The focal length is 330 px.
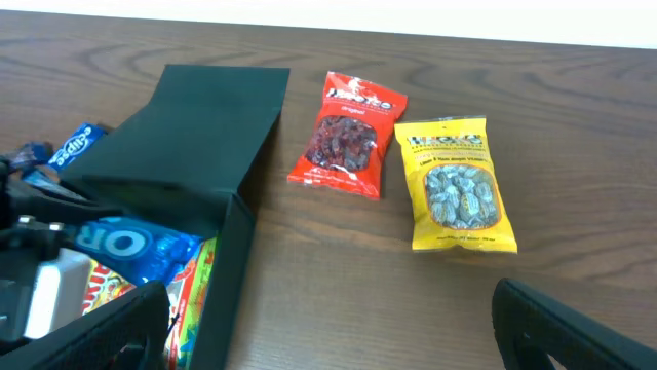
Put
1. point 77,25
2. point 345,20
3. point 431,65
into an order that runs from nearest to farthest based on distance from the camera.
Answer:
point 431,65
point 345,20
point 77,25

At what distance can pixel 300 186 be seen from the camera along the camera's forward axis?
41.6 cm

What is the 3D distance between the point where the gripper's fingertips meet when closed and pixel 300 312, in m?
0.28

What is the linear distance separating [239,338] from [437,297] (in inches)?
8.31

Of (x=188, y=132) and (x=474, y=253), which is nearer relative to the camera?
(x=474, y=253)

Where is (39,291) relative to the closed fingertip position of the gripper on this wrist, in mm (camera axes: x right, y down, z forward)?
(-152, 23, 81)

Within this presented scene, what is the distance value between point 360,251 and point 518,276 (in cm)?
16.9

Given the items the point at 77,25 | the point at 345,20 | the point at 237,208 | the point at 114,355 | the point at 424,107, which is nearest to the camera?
the point at 114,355

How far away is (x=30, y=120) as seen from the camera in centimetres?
49.3

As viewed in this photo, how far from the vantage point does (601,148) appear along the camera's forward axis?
1.348 ft

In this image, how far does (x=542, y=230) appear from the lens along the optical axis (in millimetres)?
371

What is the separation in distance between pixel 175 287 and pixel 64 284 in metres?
0.17

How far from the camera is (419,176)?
384 millimetres

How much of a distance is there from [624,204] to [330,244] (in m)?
0.34

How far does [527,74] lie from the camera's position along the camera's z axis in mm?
470

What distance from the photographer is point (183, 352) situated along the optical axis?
0.32 m

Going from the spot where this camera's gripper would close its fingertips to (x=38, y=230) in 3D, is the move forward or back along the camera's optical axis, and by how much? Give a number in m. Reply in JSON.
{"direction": "forward", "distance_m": 0.093}

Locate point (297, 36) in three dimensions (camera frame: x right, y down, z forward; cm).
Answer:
(-4.5, -23.6, 53.4)

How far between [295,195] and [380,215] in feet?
0.35

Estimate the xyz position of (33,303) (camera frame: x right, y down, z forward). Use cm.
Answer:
(-15.5, 6.4, 17.5)

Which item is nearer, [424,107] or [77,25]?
[424,107]

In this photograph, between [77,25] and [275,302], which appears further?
[77,25]

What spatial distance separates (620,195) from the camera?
1.254ft

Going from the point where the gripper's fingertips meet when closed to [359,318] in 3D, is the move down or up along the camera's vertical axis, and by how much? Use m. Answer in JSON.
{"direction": "down", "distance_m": 0.105}

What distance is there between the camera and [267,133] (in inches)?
16.51

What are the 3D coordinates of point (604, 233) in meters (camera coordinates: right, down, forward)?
(0.308, 0.056, 0.365)

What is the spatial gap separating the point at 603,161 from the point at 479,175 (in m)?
0.17
